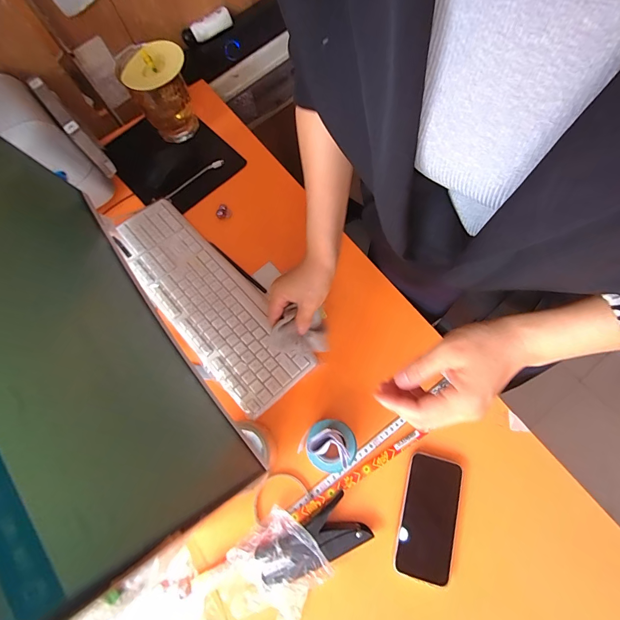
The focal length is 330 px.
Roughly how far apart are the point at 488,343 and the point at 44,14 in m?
0.85

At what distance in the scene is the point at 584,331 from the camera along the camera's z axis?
0.26 m

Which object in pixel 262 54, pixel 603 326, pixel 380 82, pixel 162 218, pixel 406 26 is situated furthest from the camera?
pixel 262 54

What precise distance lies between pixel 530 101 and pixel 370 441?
1.447ft

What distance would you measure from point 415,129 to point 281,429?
1.400 feet

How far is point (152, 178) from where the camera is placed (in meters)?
0.66

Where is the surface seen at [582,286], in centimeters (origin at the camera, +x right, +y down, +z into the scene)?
(18.7, -1.6, 22.8)

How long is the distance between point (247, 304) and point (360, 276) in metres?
0.20

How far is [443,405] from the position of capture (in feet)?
0.90

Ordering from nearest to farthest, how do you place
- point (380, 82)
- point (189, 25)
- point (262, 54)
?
point (380, 82), point (189, 25), point (262, 54)

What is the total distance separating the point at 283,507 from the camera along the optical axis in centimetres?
47.4

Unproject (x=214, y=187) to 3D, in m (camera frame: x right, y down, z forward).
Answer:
(-0.190, -0.244, 0.663)

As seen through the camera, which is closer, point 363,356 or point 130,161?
point 363,356

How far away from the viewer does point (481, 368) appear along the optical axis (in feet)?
0.89

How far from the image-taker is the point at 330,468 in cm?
43.4

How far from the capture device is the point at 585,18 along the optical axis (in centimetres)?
14.7

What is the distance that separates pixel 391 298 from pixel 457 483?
28.1 centimetres

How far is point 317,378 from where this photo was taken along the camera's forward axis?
52.4 cm

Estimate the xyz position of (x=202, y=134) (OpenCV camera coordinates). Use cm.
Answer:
(-22.2, -36.4, 69.0)

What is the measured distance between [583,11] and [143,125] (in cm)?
85.8

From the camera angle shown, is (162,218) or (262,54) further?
(262,54)

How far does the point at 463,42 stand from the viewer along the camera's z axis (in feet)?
0.61

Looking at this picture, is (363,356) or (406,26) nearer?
(406,26)
